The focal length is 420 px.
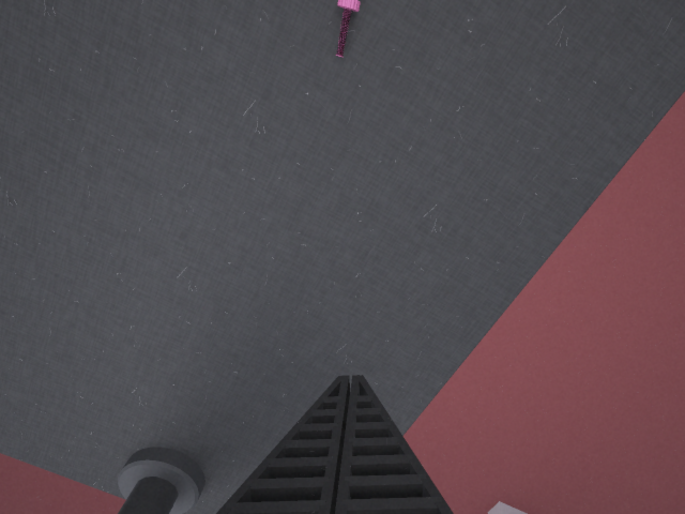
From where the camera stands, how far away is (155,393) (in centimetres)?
45.4

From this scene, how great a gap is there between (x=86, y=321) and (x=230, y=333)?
0.138 m

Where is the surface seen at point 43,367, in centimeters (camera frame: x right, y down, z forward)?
(-29.9, 11.2, 45.6)

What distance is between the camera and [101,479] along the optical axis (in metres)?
0.520

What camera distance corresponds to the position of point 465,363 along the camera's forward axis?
152.7cm

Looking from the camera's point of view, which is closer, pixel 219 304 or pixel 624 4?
pixel 624 4

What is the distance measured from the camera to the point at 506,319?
4.691 ft

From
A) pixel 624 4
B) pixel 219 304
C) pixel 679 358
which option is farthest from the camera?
pixel 679 358

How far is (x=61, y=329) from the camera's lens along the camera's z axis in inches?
17.02

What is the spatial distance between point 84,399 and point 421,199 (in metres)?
0.409

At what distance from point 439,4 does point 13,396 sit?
1.818 feet

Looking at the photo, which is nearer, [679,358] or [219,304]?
[219,304]

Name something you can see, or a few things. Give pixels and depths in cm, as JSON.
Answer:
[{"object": "bolt", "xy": [345, 25], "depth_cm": 28.2}]

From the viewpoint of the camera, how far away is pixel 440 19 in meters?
0.280

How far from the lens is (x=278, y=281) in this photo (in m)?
0.381

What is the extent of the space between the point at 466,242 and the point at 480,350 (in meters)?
1.273

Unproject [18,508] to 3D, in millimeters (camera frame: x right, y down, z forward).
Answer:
(-1532, 1199, 2174)

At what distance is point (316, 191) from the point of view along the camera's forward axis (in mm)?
342
